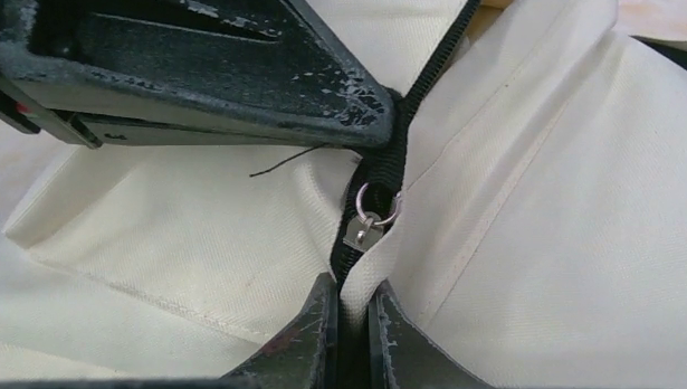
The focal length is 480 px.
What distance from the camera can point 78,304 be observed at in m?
0.182

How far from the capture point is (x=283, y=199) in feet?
0.529

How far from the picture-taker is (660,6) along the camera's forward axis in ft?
1.257

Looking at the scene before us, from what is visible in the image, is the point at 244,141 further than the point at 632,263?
No

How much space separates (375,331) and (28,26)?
9.1 centimetres

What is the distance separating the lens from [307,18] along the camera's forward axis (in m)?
0.123

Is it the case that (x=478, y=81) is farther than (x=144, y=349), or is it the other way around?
(x=478, y=81)

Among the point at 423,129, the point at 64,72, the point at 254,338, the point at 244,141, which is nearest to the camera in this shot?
the point at 64,72

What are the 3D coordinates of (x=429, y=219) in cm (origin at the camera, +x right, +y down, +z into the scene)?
(3.2, 0.9, 17.7)

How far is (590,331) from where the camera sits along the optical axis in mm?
164

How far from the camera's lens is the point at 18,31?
97mm

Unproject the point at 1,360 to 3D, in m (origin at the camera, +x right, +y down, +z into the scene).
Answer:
(-0.130, 0.063, 0.187)

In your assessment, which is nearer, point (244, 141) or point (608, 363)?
point (244, 141)

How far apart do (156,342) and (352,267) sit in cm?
8.4

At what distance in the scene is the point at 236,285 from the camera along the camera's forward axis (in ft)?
0.527

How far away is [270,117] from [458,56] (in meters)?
0.108

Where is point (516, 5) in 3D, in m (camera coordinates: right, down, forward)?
(0.075, -0.081, 0.207)

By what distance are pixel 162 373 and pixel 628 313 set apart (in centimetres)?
16.4

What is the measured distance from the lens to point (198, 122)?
11.8cm

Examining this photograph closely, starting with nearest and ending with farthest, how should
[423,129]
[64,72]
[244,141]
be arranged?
[64,72], [244,141], [423,129]

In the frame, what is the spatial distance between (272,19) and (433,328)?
11.4 cm

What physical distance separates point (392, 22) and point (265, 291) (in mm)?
103

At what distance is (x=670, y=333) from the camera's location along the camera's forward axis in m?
0.157
